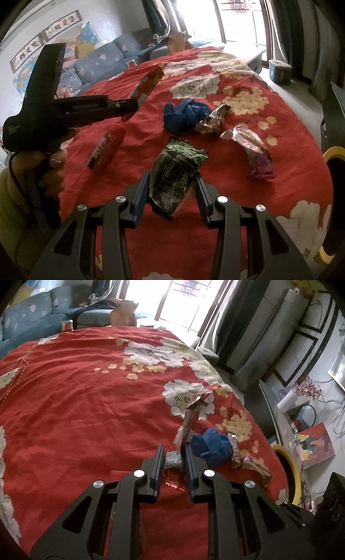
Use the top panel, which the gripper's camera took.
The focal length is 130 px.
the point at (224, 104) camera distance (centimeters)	18
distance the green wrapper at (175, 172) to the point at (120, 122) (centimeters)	19
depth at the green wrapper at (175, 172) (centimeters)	11
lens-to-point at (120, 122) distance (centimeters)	26
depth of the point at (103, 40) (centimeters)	188
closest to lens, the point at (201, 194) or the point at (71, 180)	point at (201, 194)
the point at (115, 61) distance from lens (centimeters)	201
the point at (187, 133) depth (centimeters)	18
